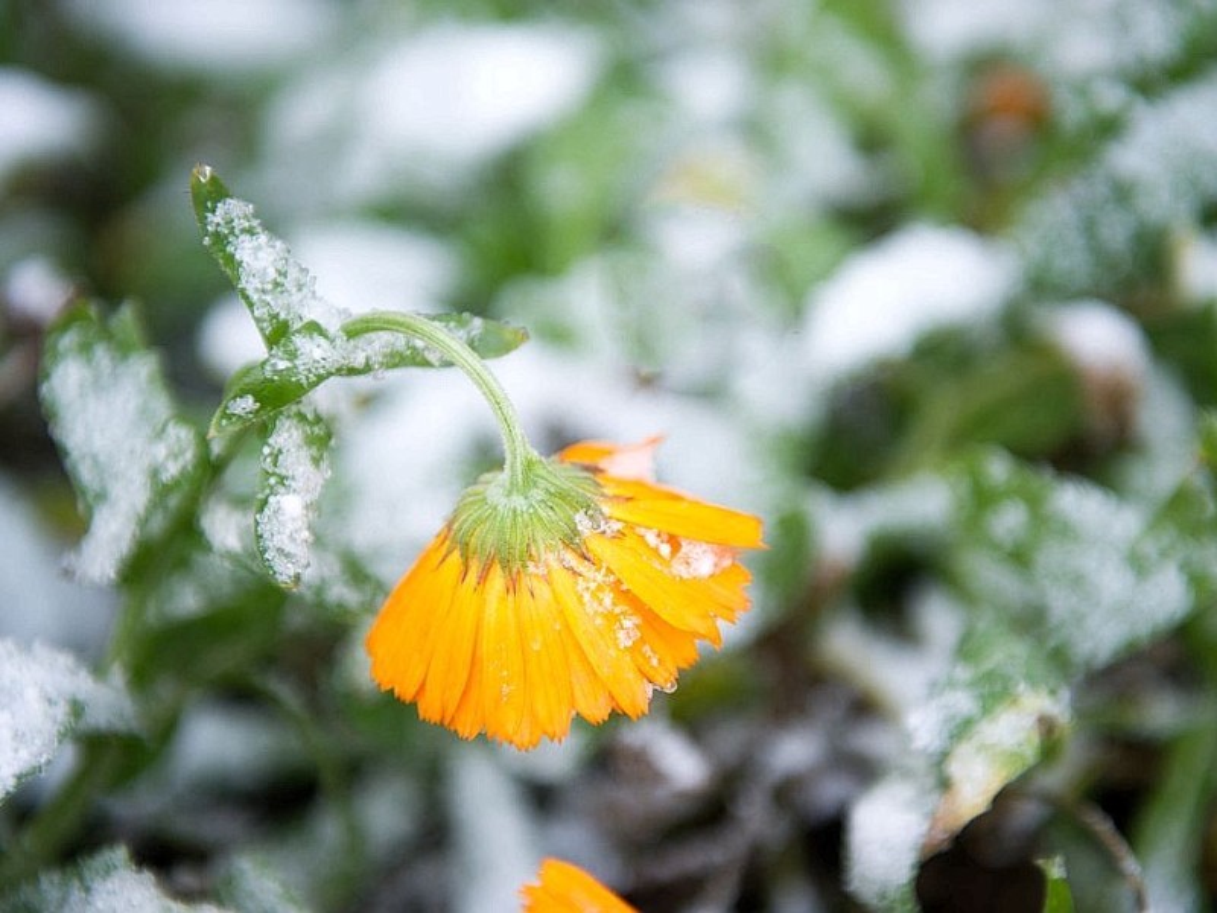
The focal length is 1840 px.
**The orange flower @ <562, 598> — depth?
A: 22 centimeters
B: 15 centimeters**
A: 22 centimeters

